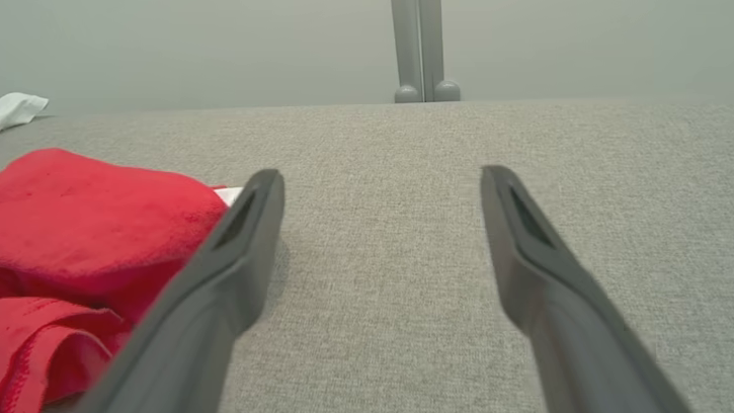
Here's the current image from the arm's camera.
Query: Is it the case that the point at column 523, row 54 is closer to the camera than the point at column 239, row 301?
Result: No
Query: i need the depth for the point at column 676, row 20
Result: Maybe 24.1 inches.
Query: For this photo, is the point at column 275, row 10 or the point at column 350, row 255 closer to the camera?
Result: Pretty sure it's the point at column 350, row 255.
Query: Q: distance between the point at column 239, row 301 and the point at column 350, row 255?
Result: Roughly 7.3 inches.
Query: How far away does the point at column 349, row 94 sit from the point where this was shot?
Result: The depth is 29.7 inches.
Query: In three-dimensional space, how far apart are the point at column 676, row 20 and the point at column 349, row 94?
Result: I'd say 17.8 inches.
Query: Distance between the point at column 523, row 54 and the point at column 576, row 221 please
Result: Straight line: 18.3 inches.
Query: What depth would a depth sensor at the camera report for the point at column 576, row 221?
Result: 10.9 inches or so.
